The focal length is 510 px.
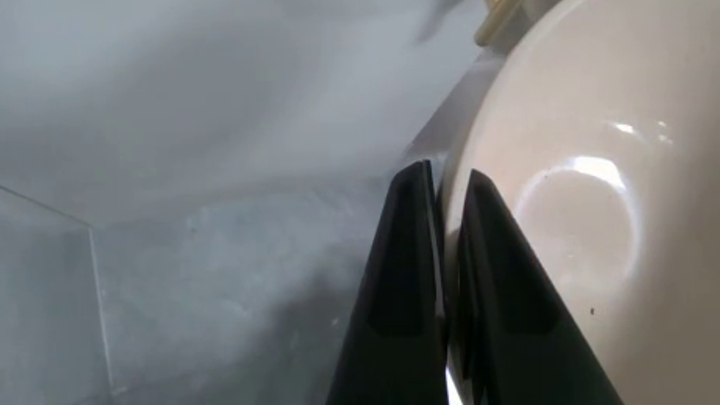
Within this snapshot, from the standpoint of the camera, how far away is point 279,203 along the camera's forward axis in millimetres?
844

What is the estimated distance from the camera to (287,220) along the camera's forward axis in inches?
33.06

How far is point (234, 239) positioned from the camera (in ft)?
2.694

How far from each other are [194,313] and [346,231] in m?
0.268

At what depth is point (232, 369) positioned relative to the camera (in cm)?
80.2

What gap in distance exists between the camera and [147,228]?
0.801 m

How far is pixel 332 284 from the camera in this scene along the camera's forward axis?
2.757ft

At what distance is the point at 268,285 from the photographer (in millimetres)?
823

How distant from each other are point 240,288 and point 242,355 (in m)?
0.104

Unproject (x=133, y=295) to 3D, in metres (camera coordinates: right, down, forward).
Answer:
(-0.335, 0.138, 0.785)

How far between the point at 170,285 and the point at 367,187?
345 millimetres

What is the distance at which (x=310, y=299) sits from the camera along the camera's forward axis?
83.1 centimetres

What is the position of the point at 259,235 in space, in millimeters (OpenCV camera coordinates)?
(-158, 53, 829)

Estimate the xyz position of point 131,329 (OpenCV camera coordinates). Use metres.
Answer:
(-0.336, 0.188, 0.781)

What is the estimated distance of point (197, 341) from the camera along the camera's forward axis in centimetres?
79.6

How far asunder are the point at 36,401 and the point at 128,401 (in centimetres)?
19.7
